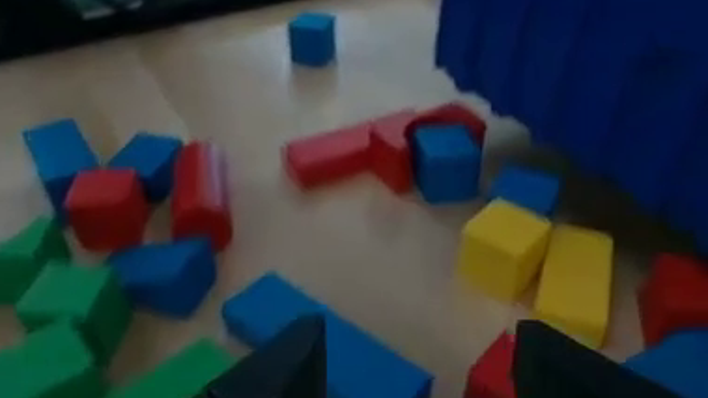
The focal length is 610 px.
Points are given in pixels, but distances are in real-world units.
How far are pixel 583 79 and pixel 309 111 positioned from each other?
7.85 inches

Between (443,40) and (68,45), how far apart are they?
0.327 meters

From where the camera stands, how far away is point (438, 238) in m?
0.311

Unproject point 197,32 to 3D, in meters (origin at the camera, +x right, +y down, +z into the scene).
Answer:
(-0.134, -0.141, 0.530)

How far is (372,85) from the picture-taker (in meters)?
0.450

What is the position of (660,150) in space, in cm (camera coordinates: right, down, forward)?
(12.3, -1.9, 24.4)

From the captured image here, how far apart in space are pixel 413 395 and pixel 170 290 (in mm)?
114

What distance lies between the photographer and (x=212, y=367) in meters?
0.230

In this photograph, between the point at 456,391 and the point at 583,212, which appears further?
the point at 583,212

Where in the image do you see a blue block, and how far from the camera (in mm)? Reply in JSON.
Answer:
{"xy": [352, 359], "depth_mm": 232}

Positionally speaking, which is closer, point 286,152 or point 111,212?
point 111,212

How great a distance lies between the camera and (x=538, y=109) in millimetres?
297

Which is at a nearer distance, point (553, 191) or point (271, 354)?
point (271, 354)

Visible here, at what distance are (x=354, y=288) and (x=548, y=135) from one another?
0.119 metres

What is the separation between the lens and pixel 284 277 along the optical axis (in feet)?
0.950

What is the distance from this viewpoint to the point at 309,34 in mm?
459

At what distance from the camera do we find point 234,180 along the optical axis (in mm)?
355

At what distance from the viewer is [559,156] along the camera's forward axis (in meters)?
0.371
